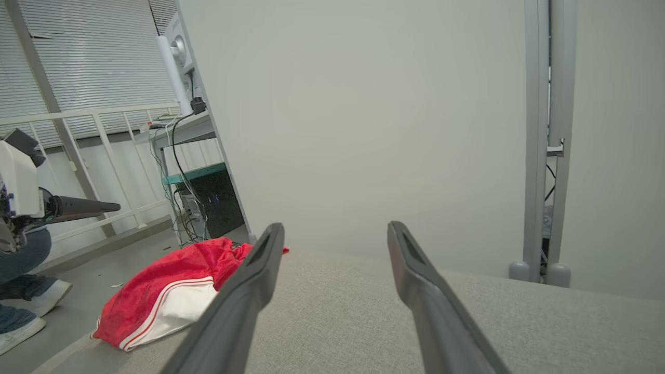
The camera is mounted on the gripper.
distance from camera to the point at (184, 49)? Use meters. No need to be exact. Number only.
1.20
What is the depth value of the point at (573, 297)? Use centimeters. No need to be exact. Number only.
29
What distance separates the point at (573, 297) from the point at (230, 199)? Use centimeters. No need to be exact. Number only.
208
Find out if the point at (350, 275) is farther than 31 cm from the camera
Yes
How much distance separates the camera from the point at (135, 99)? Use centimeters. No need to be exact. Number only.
244
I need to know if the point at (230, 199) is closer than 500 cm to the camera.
Yes
